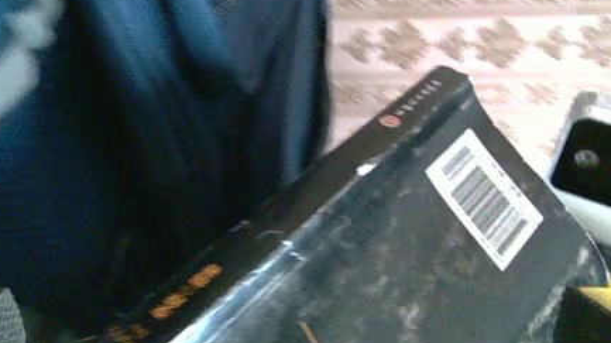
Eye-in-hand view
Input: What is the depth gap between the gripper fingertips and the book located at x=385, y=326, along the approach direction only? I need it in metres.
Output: 0.034 m
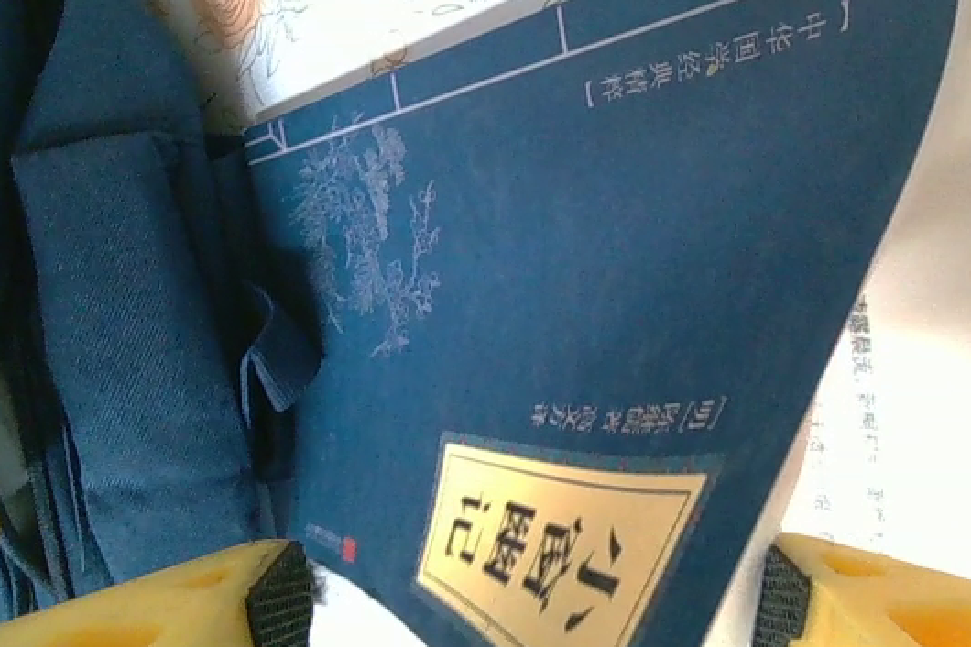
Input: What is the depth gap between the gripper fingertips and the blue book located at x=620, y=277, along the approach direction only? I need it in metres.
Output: 0.053 m
